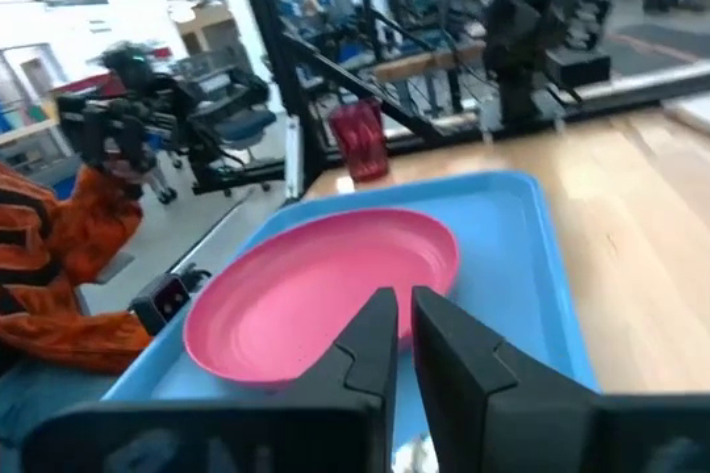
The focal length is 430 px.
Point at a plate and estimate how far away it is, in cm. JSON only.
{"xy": [329, 294], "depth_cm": 41.2}
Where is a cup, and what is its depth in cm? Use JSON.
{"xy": [360, 138], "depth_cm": 68.6}
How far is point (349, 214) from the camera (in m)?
0.490
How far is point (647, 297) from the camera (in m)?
0.312
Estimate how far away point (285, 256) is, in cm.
48.5
